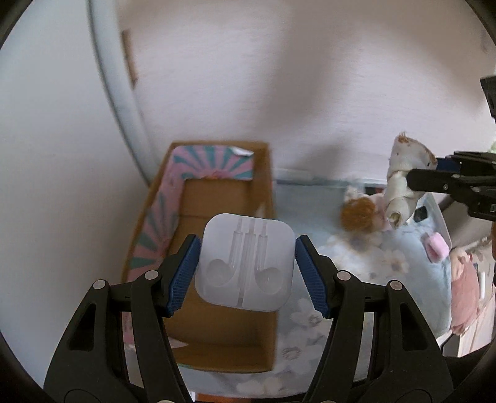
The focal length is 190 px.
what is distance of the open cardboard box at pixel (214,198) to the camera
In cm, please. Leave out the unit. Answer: 38.6
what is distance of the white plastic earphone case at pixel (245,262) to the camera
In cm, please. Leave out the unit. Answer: 10.8
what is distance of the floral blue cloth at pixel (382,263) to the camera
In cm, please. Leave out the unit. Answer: 31.7
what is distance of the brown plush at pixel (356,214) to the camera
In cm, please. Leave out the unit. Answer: 33.1
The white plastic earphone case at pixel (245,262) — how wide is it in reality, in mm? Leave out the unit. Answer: 58
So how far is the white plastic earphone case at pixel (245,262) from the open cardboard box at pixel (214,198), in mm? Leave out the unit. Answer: 288
